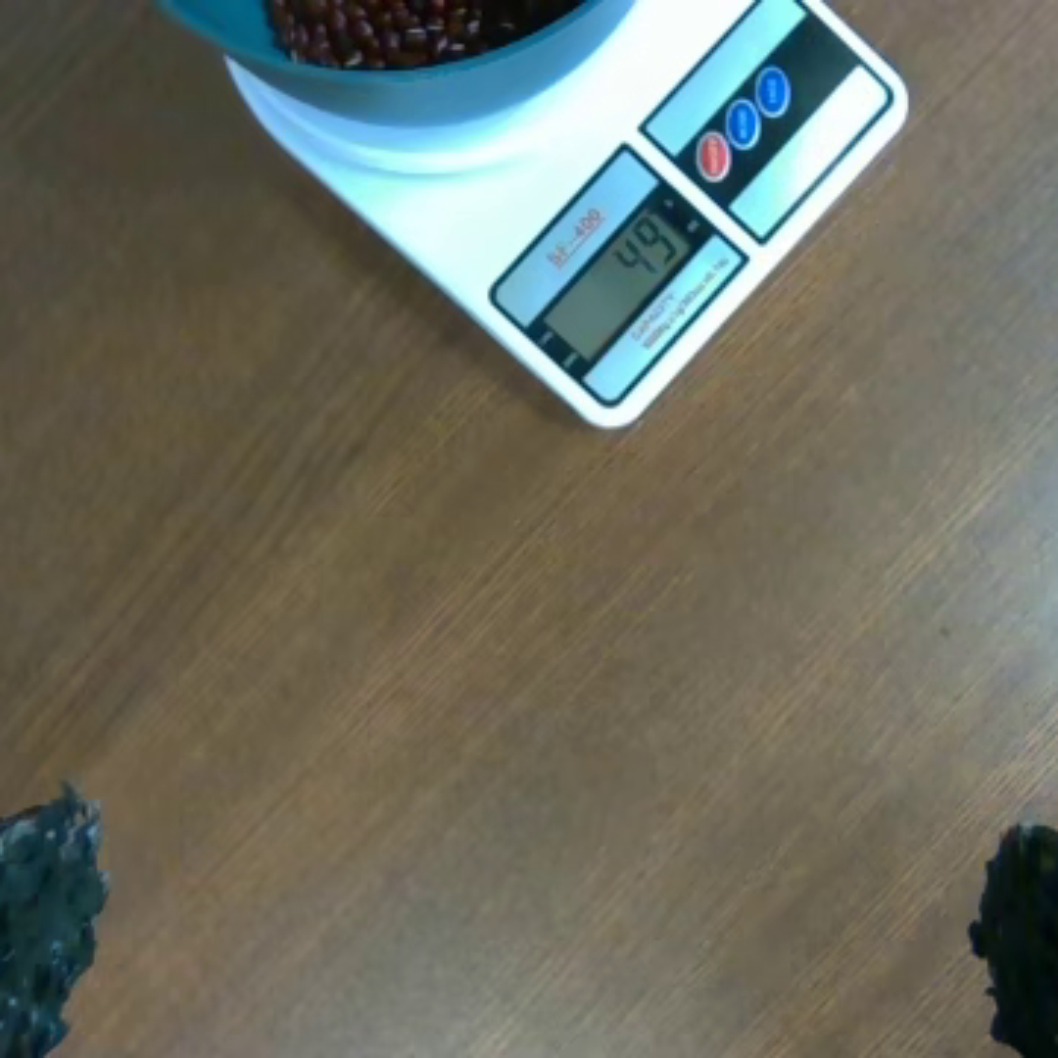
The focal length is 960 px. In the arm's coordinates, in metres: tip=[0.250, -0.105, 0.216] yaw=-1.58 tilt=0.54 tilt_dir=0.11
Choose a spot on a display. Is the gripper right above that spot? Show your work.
Display: pixel (645, 254)
Going straight down, the gripper lands at: (600, 685)
Gap right in the picture ~ 0.013 m
Gap up in the picture ~ 0.140 m
Picture right, in the arm's axes = (cos(yaw), sin(yaw)) = (cos(-1.58), sin(-1.58)) = (-0.009, -1.000)
Picture up, in the arm's axes = (-sin(yaw), cos(yaw)) = (1.000, -0.009)
Move = gap right * picture right + gap up * picture up = 0.013 * (-0.009, -1.000) + 0.140 * (1.000, -0.009) = (0.140, -0.014) m
Target = tip + move = (0.250, -0.105) + (0.140, -0.014) = (0.390, -0.119) m
Length of the move = sqrt(0.140**2 + (-0.014)**2) = 0.141 m
Lined up (within 0.02 m)? 0.141 >= 0.02, so no
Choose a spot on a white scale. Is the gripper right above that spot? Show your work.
White scale: pixel (598, 210)
Going straight down, the gripper lands at: (600, 685)
Gap right in the picture ~ -0.002 m
Gap up in the picture ~ 0.154 m
Picture right, in the arm's axes = (cos(yaw), sin(yaw)) = (cos(-1.58), sin(-1.58)) = (-0.009, -1.000)
Picture up, in the arm's axes = (-sin(yaw), cos(yaw)) = (1.000, -0.009)
Move = gap right * picture right + gap up * picture up = -0.002 * (-0.009, -1.000) + 0.154 * (1.000, -0.009) = (0.154, 0.001) m
Target = tip + move = (0.250, -0.105) + (0.154, 0.001) = (0.404, -0.104) m
Length of the move = sqrt(0.154**2 + 0.001**2) = 0.154 m
Lined up (within 0.02 m)? 0.154 >= 0.02, so no
